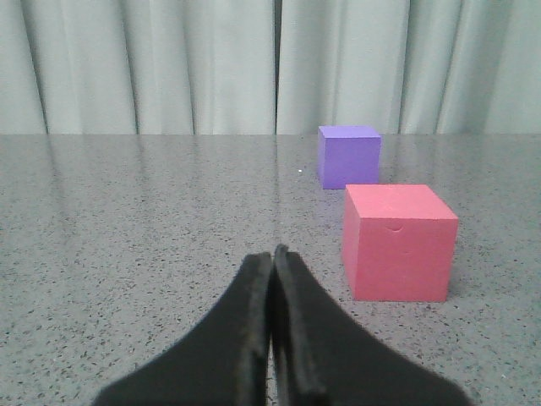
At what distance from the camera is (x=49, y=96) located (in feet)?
2.300

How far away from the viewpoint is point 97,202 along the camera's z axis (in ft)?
1.418

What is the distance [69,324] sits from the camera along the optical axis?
0.821ft

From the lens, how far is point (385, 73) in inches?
26.54

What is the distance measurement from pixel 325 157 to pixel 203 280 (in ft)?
0.705

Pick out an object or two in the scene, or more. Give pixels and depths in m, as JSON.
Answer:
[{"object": "pink-red cube", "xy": [398, 241], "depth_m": 0.254}, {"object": "purple cube", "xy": [348, 156], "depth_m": 0.450}]

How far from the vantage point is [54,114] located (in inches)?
28.03

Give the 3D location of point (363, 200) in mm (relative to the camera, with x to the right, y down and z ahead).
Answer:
(61, 11, 274)

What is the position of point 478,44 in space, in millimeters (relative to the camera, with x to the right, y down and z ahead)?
(331, -224, 670)

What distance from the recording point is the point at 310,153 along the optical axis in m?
0.606

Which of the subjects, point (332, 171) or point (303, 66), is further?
point (303, 66)

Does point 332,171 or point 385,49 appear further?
point 385,49

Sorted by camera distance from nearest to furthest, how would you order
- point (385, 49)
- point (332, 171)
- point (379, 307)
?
point (379, 307) → point (332, 171) → point (385, 49)

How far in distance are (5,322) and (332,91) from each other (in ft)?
1.902

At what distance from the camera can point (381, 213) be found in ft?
0.835

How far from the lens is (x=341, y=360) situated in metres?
0.067

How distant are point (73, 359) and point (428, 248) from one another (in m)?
0.211

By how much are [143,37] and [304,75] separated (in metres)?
0.270
